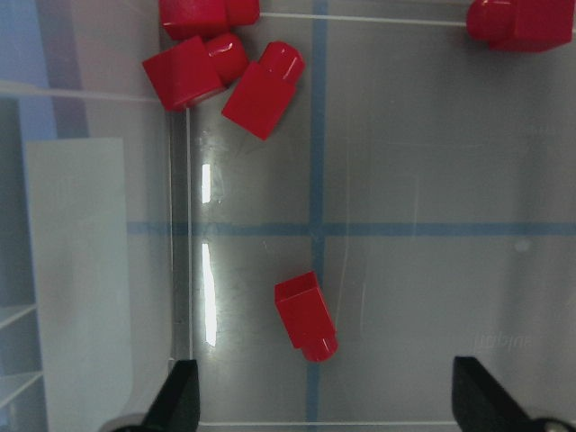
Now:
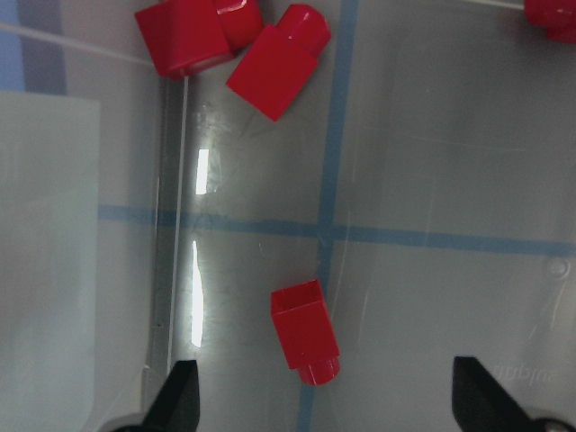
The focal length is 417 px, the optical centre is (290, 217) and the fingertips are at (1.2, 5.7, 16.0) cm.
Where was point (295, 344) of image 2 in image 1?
[297, 326]
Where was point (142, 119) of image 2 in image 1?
[154, 147]
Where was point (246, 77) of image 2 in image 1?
[237, 106]
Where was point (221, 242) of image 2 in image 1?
[228, 245]
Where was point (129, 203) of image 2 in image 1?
[148, 219]
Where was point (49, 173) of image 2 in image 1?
[92, 198]
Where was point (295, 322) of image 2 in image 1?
[296, 307]
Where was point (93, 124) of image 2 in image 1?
[118, 157]
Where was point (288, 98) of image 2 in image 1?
[273, 121]
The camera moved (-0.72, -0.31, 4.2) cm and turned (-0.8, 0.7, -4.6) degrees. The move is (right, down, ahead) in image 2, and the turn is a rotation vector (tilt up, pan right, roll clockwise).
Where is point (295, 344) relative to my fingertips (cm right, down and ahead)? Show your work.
Match in image 1: (297, 326)
Lens distortion: small
Corrected for the turn = (297, 326) rotated by (0.8, -0.7, 4.6) degrees = (283, 320)
Parallax in y = 320 - 344 = -24 px
Pixels from centre = 320 - 217 = 103 px
Depth = (focal length * move down - pixels from centre * move ahead) / parallax = (417 * (-0.31) - 103 * 4.2) / (-24) = (-129.27 - 432.6) / (-24) = -561.87 / (-24) = 23.4 cm
Right of the camera = (x - centre x) * depth / focal length = (295 - 290) * 23.4 / 417 = 0.3 cm
Down from the camera = (y - centre y) * depth / focal length = (344 - 217) * 23.4 / 417 = 7.1 cm
From the fingertips = (right, down, depth) - fingertips = (0.3, 7.1, 23.4) - (1.2, 5.7, 16.0) = (-0.9, 1.4, 7.4) cm
Would the fingertips close on that exact spot? no
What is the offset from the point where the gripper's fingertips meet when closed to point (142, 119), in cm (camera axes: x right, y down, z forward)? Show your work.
Match in image 1: (154, 147)
Lens distortion: small
Corrected for the turn = (154, 147) rotated by (0.8, -0.7, 4.6) degrees = (154, 130)
Parallax in x = 154 - 142 = 12 px
Pixels from centre = 154 - 290 = -136 px
Depth = (focal length * move right - pixels from centre * move ahead) / parallax = (417 * (-0.72) - (-136) * 4.2) / 12 = (-300.24 - (-571.2)) / 12 = 270.96 / 12 = 22.6 cm
Right of the camera = (x - centre x) * depth / focal length = (142 - 290) * 22.6 / 417 = -8.0 cm
Down from the camera = (y - centre y) * depth / focal length = (119 - 217) * 22.6 / 417 = -5.3 cm
From the fingertips = (right, down, depth) - fingertips = (-8.0, -5.3, 22.6) - (1.2, 5.7, 16.0) = (-9.2, -11.0, 6.6) cm
Would the fingertips close on that exact spot? no
